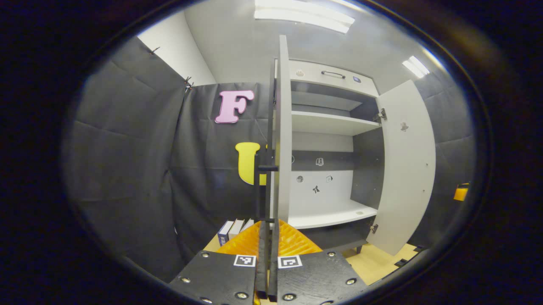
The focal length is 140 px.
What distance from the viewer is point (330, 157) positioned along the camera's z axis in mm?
742

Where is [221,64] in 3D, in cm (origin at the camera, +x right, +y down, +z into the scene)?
(-88.8, -187.0, 182.4)

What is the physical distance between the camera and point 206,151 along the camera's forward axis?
905mm

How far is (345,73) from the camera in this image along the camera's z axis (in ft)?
1.533

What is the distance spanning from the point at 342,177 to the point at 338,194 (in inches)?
4.94

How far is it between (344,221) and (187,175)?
1.007 metres

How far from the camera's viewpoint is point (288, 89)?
6.80 inches

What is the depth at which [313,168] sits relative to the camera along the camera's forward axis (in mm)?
735

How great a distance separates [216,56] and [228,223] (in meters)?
2.596

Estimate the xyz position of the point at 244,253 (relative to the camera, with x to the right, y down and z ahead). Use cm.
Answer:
(-1.8, 8.0, 7.0)

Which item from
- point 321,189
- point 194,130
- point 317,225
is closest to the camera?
point 317,225

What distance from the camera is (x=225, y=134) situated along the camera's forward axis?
937 mm

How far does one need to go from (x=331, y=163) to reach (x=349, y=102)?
1.372ft

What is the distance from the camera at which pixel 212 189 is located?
0.883 metres

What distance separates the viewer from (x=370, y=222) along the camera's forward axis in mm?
459

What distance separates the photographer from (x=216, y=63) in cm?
179.1

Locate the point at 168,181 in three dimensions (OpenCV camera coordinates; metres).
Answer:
(-0.719, 0.213, 0.749)

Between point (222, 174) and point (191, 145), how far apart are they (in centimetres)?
34.2

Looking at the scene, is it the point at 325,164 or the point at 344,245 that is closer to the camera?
the point at 344,245

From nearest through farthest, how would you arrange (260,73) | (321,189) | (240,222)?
(240,222)
(321,189)
(260,73)

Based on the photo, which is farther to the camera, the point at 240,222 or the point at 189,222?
the point at 189,222

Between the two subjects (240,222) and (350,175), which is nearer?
(240,222)

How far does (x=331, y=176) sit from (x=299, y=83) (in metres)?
0.598
